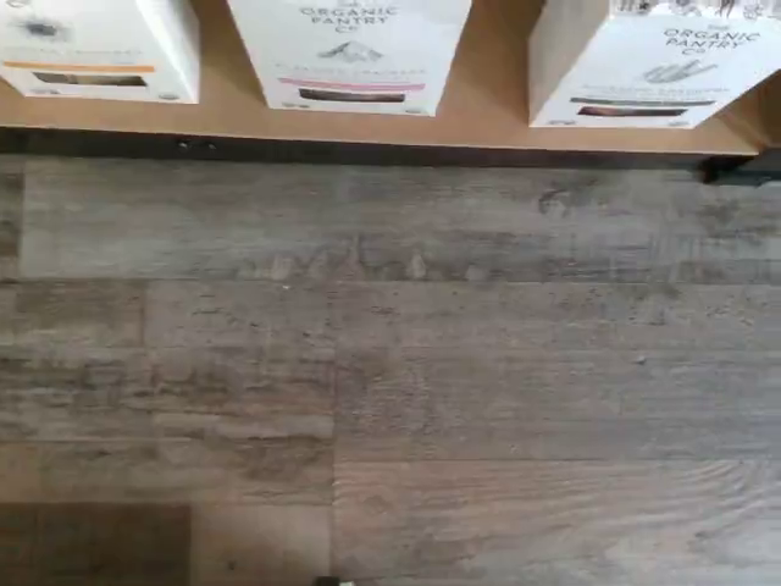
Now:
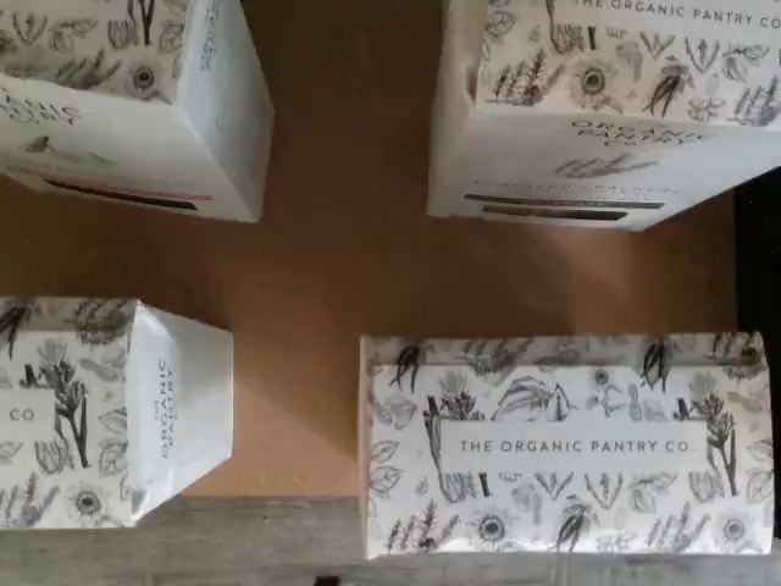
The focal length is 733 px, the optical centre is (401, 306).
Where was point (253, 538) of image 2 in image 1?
[429, 212]
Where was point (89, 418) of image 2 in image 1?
out of view
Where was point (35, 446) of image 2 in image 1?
out of view
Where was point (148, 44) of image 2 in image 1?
out of view
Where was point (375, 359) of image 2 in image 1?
out of view
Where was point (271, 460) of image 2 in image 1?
[460, 120]
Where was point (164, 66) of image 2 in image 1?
out of view
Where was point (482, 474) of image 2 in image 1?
out of view
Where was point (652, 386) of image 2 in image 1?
out of view
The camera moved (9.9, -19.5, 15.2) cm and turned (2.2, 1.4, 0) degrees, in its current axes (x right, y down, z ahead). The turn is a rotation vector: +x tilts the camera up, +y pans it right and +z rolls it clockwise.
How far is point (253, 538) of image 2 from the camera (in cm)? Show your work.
In image 1: (429, 212)
Lens distortion: small
With the camera's turn undone = (429, 212) rotated by (-2.2, -1.4, 0) degrees = (411, 241)
Parallax in y = 241 - 538 = -297 px
Pixels from centre = 241 - 306 = -65 px
Depth = (focal length × move down - pixels from centre × move ahead) / parallax = (733 × (-19.5) - (-65) × 15.2) / (-297) = (-14293.5 - (-988)) / (-297) = -13305.5 / (-297) = 44.8 cm
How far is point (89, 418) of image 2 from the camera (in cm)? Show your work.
In image 1: out of view, so can't triangulate
Depth ≈ 20.3 cm
